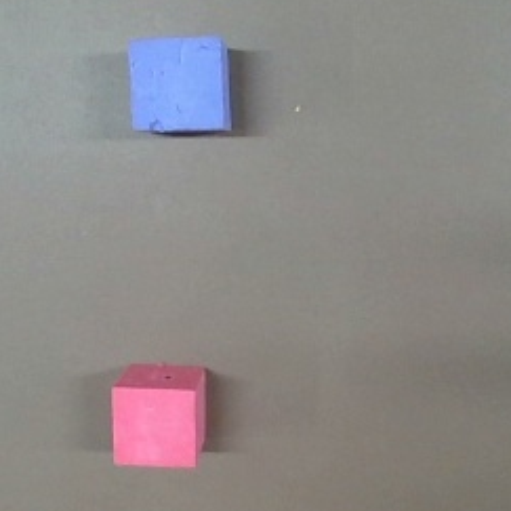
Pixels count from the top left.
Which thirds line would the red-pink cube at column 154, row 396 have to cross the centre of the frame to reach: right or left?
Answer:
right
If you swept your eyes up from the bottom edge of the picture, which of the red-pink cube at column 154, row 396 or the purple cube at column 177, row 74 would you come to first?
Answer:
the red-pink cube
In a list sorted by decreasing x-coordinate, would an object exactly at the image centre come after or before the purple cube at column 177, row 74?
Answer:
before
